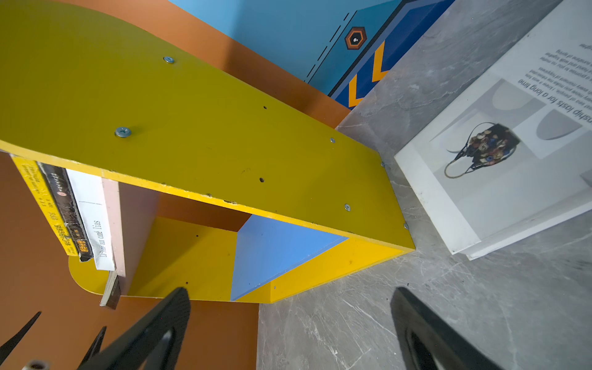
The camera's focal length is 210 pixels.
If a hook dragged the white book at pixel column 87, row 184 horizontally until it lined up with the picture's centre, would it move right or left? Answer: right
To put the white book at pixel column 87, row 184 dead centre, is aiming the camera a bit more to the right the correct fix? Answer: no
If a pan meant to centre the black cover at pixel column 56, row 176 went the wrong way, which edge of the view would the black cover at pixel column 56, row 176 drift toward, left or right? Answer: left
